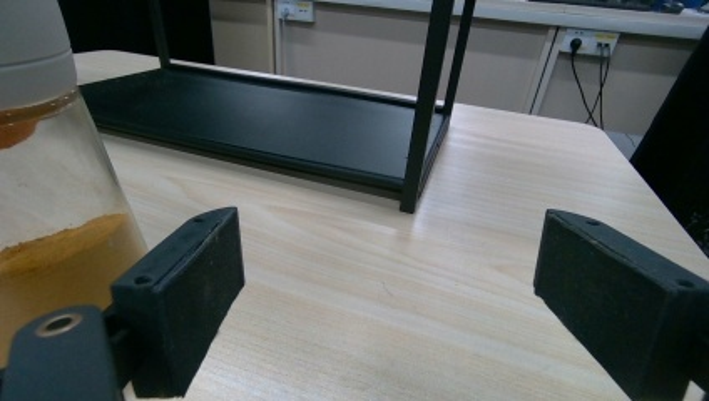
Depth of the rack at pixel (260, 126) from the viewer (cm)? Round it.
Answer:
Roughly 39 centimeters
If you measured from the camera, how much farther would the surface at (622, 86) be than the surface at (487, 186) (cm)? Round it.
Answer:
Roughly 94 centimeters
How far off is the surface at (303, 144) from the rack at pixel (260, 126) (cm)? Round it.
Answer:
Roughly 7 centimeters
